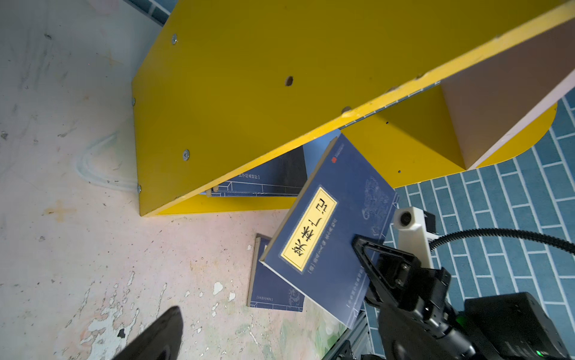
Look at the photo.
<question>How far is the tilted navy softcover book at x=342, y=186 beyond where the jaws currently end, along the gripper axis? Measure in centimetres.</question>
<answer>Estimated 15.7 centimetres.</answer>
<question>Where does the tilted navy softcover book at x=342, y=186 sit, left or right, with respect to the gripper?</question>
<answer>Right.</answer>
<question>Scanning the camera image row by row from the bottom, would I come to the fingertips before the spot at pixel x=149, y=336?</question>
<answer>No.</answer>
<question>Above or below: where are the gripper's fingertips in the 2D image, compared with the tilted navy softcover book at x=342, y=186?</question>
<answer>In the 2D image, the gripper's fingertips are below the tilted navy softcover book at x=342, y=186.</answer>
